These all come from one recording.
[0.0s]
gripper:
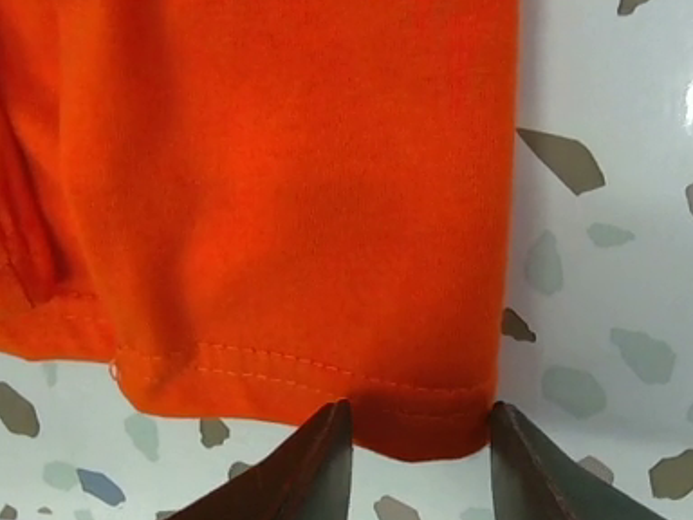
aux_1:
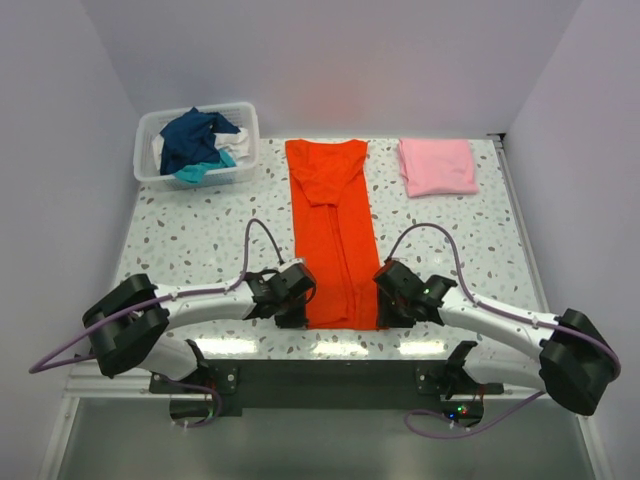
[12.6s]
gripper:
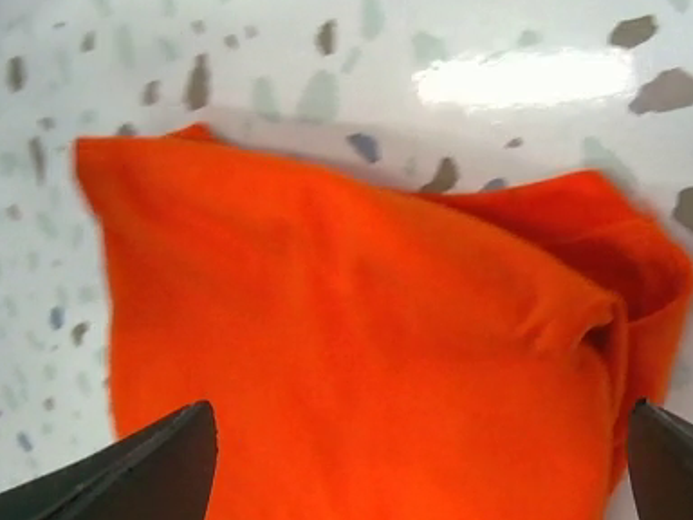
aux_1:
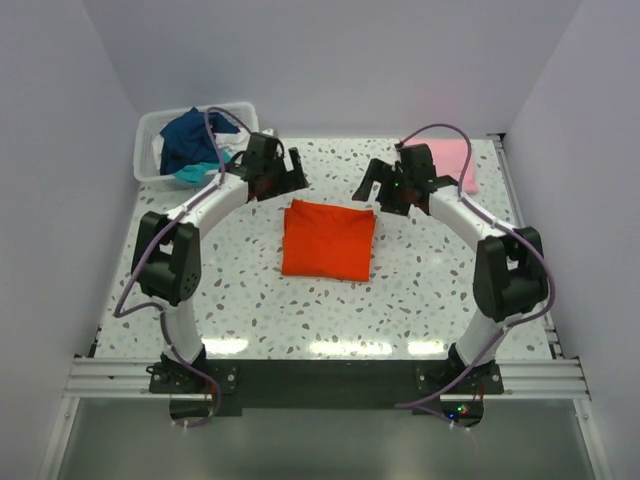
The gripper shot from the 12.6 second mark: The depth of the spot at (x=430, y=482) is 0.246 metres.
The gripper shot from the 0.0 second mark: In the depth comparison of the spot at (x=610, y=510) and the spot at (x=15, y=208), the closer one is the spot at (x=610, y=510).
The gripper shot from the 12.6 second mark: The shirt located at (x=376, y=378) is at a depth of 0.251 metres.
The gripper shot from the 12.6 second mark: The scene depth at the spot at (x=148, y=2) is 0.333 metres.
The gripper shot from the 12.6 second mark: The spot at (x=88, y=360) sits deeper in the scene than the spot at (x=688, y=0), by 0.223 metres.
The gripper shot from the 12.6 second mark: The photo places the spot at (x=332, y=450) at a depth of 0.269 metres.
